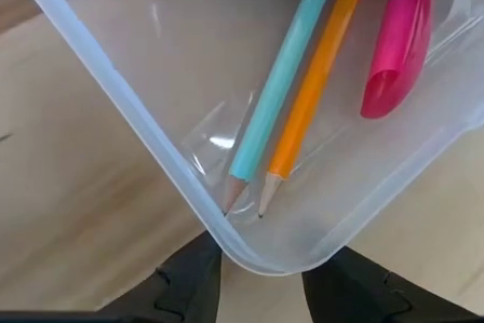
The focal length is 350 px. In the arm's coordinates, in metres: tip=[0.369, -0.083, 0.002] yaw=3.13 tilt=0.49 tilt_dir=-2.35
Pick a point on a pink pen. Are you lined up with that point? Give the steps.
Pink pen: pixel (406, 24)
Going straight down, the gripper lands at: (252, 239)
Error right in the picture ≈ 0.046 m
Error up in the picture ≈ 0.072 m
Picture right, in the arm's axes = (cos(yaw), sin(yaw)) = (cos(3.13), sin(3.13)) = (-1.000, 0.012)
Picture up, in the arm's axes = (-sin(yaw), cos(yaw)) = (-0.012, -1.000)
Move = error right × picture right + error up × picture up = 0.046 × (-1.000, 0.012) + 0.072 × (-0.012, -1.000) = (-0.047, -0.071) m
Goal = tip + move = (0.369, -0.083) + (-0.047, -0.071) = (0.322, -0.154) m
Length of the move = √((-0.047)² + (-0.071)²) = 0.085 m
Lined up (within 0.02 m)? 0.085 ≥ 0.02, so no
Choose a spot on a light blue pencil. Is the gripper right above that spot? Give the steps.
Light blue pencil: pixel (273, 93)
Going straight down, the gripper lands at: (252, 239)
Error right in the picture ≈ 0.005 m
Error up in the picture ≈ 0.050 m
Picture right, in the arm's axes = (cos(yaw), sin(yaw)) = (cos(3.13), sin(3.13)) = (-1.000, 0.012)
Picture up, in the arm's axes = (-sin(yaw), cos(yaw)) = (-0.012, -1.000)
Move = error right × picture right + error up × picture up = 0.005 × (-1.000, 0.012) + 0.050 × (-0.012, -1.000) = (-0.006, -0.050) m
Goal = tip + move = (0.369, -0.083) + (-0.006, -0.050) = (0.363, -0.133) m
Length of the move = √((-0.006)² + (-0.050)²) = 0.050 m
Lined up (within 0.02 m)? 0.050 ≥ 0.02, so no
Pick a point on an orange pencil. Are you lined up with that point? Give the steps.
Orange pencil: pixel (314, 81)
Going straight down, the gripper lands at: (252, 239)
Error right in the picture ≈ 0.020 m
Error up in the picture ≈ 0.054 m
Picture right, in the arm's axes = (cos(yaw), sin(yaw)) = (cos(3.13), sin(3.13)) = (-1.000, 0.012)
Picture up, in the arm's axes = (-sin(yaw), cos(yaw)) = (-0.012, -1.000)
Move = error right × picture right + error up × picture up = 0.020 × (-1.000, 0.012) + 0.054 × (-0.012, -1.000) = (-0.021, -0.054) m
Goal = tip + move = (0.369, -0.083) + (-0.021, -0.054) = (0.348, -0.137) m
Length of the move = √((-0.021)² + (-0.054)²) = 0.058 m
Lined up (within 0.02 m)? 0.058 ≥ 0.02, so no
